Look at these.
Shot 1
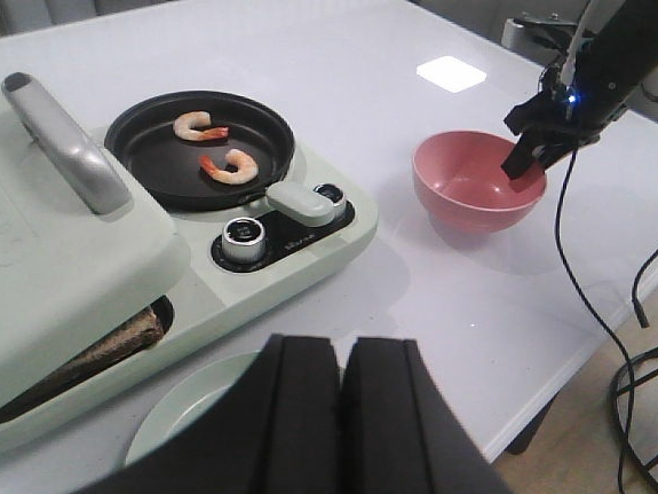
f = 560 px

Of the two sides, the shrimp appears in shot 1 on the left.
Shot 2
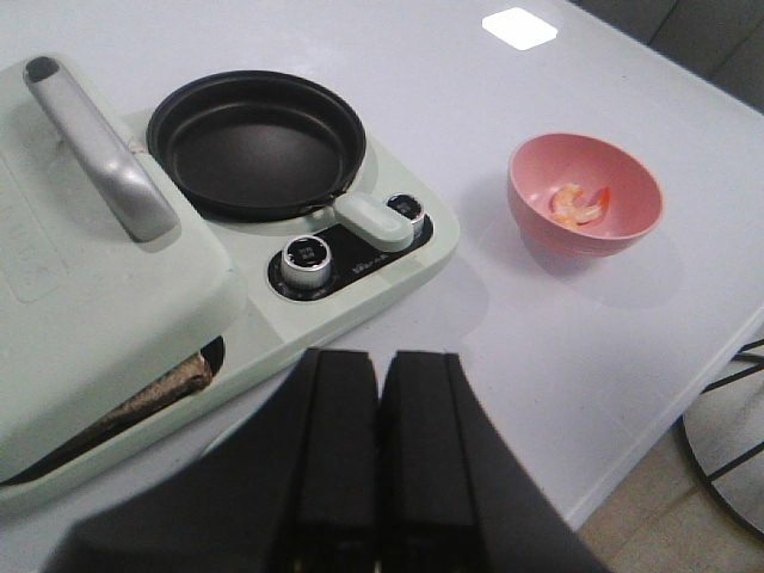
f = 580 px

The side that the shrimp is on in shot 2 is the right.
